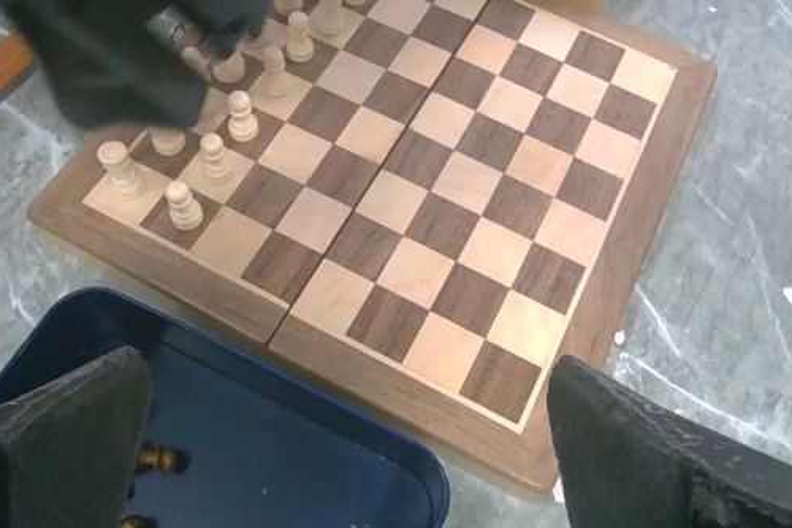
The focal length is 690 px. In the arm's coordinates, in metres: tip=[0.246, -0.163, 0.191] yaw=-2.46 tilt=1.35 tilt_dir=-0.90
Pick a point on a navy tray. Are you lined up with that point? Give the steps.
Navy tray: pixel (298, 516)
Where the gripper would land, going straight down: (335, 501)
Offset right in the picture ≈ -0.016 m
Offset up in the picture ≈ -0.006 m
Picture right, in the arm's axes = (cos(yaw), sin(yaw)) = (cos(-2.46), sin(-2.46)) = (-0.777, -0.630)
Picture up, in the arm's axes = (-sin(yaw), cos(yaw)) = (0.630, -0.777)
Move = offset right × picture right + offset up × picture up = -0.016 × (-0.777, -0.630) + (-0.006) × (0.630, -0.777) = (0.009, 0.015) m
Target = tip + move = (0.246, -0.163) + (0.009, 0.015) = (0.255, -0.148) m
Distance to move = √(0.009² + 0.015²) = 0.017 m
Lined up (within 0.02 m)? 0.017 < 0.02, so yes
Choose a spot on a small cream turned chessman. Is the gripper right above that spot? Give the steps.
Small cream turned chessman: pixel (111, 153)
Where the gripper would land, going straight down: (335, 501)
Offset right in the picture ≈ -0.116 m
Offset up in the picture ≈ 0.155 m
Picture right, in the arm's axes = (cos(yaw), sin(yaw)) = (cos(-2.46), sin(-2.46)) = (-0.777, -0.630)
Picture up, in the arm's axes = (-sin(yaw), cos(yaw)) = (0.630, -0.777)
Move = offset right × picture right + offset up × picture up = -0.116 × (-0.777, -0.630) + 0.155 × (0.630, -0.777) = (0.188, -0.047) m
Target = tip + move = (0.246, -0.163) + (0.188, -0.047) = (0.434, -0.210) m
Distance to move = √(0.188² + (-0.047)²) = 0.194 m
Lined up (within 0.02 m)? 0.194 ≥ 0.02, so no
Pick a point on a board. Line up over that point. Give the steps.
Board: pixel (461, 164)
Where the gripper would land, going straight down: (335, 501)
Offset right in the picture ≈ 0.061 m
Offset up in the picture ≈ 0.174 m
Picture right, in the arm's axes = (cos(yaw), sin(yaw)) = (cos(-2.46), sin(-2.46)) = (-0.777, -0.630)
Picture up, in the arm's axes = (-sin(yaw), cos(yaw)) = (0.630, -0.777)
Move = offset right × picture right + offset up × picture up = 0.061 × (-0.777, -0.630) + 0.174 × (0.630, -0.777) = (0.062, -0.174) m
Target = tip + move = (0.246, -0.163) + (0.062, -0.174) = (0.308, -0.337) m
Distance to move = √(0.062² + (-0.174)²) = 0.185 m
Lined up before moving (within 0.02 m)? 0.185 ≥ 0.02, so no
